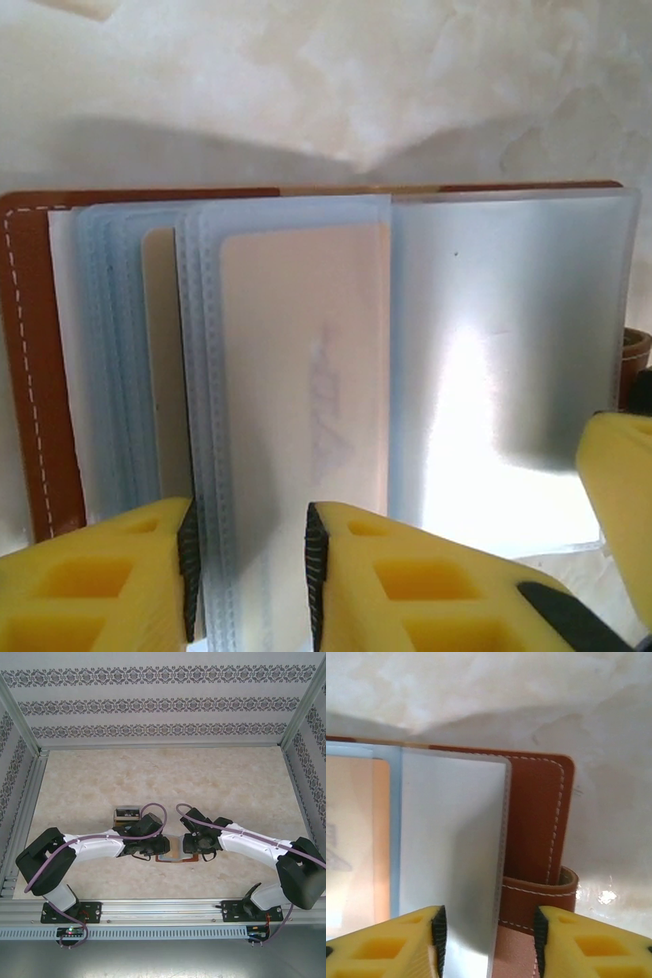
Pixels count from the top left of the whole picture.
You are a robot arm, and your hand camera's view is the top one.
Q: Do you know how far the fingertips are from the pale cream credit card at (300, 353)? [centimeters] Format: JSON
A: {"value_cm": 3.1}
